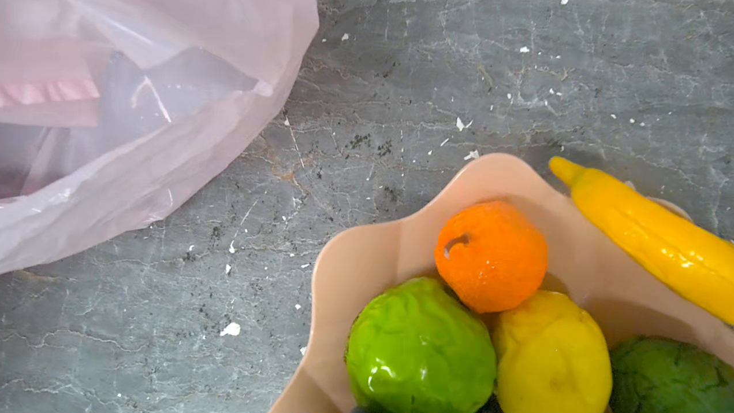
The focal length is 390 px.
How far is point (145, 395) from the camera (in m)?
0.250
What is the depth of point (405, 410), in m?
0.163
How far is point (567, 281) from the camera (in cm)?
23.5
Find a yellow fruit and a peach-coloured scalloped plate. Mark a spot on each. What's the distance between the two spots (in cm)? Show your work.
Yellow fruit: pixel (549, 340), depth ≈ 18.4 cm
Peach-coloured scalloped plate: pixel (376, 256), depth ≈ 21.2 cm
Offset across the image ≈ 9.3 cm
Depth offset = 21.2 − 18.4 = 2.8 cm
Total distance = √(offset across the image² + depth offset²) = √(9.3² + 2.8²) = 9.7 cm
